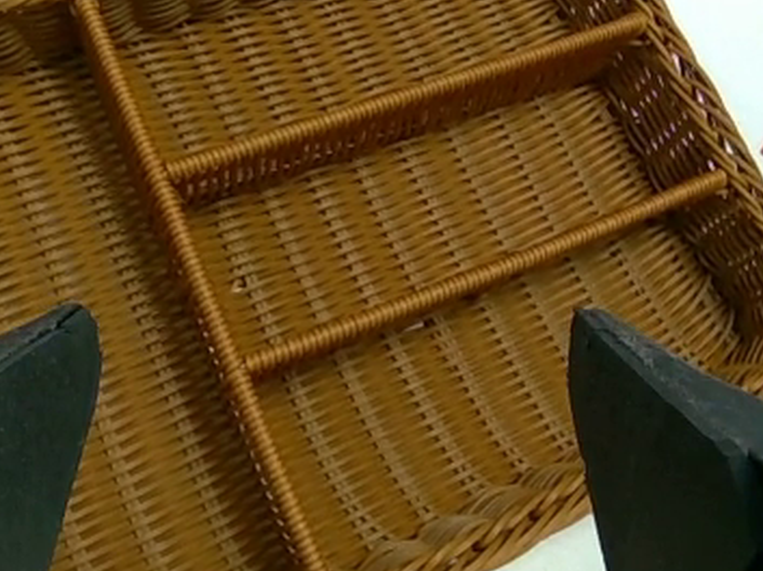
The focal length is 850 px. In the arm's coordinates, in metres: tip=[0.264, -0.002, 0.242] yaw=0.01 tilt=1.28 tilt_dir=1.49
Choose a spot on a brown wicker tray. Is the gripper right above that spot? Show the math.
Brown wicker tray: at (329, 148)
Spot straight below the gripper: (193, 466)
Error right in the image ~ 0.047 m
Error up in the image ~ 0.140 m
Image right, in the arm's axes = (cos(yaw), sin(yaw)) = (cos(0.01), sin(0.01)) = (1.000, 0.010)
Image up, in the arm's axes = (-sin(yaw), cos(yaw)) = (-0.010, 1.000)
Move = error right * image right + error up * image up = 0.047 * (1.000, 0.010) + 0.140 * (-0.010, 1.000) = (0.046, 0.140) m
Target = tip + move = (0.264, -0.002) + (0.046, 0.140) = (0.310, 0.138) m
Distance to move = sqrt(0.046**2 + 0.140**2) = 0.147 m
Lined up (within 0.02 m)? 0.147 >= 0.02, so no
